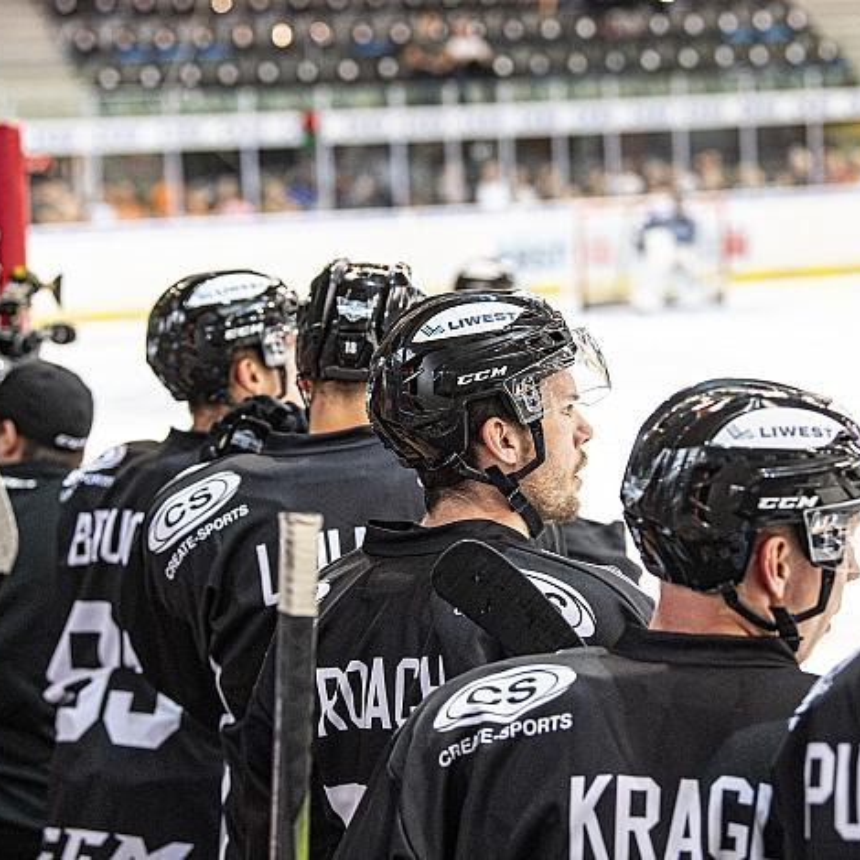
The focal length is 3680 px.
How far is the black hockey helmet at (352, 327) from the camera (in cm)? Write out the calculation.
Opposite edges: (385, 263), (305, 380)
Actual size ≈ 21.3 cm
Apparent size = √((385 - 305)² + (380 - 263)²) = 142 px
Depth = focal length · actual size / apparent size = 3680 · 21.3 / 142 = 552.0 cm
